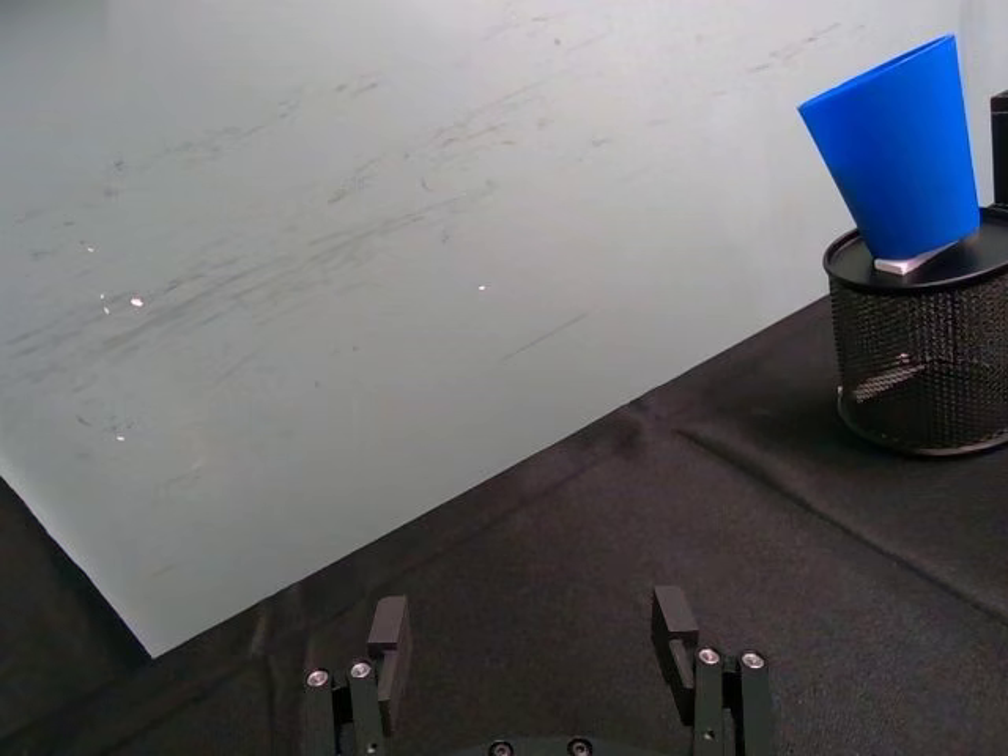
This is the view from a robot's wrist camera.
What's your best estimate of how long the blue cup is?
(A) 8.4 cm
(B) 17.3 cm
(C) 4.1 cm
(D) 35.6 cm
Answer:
A
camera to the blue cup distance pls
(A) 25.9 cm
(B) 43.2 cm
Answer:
A
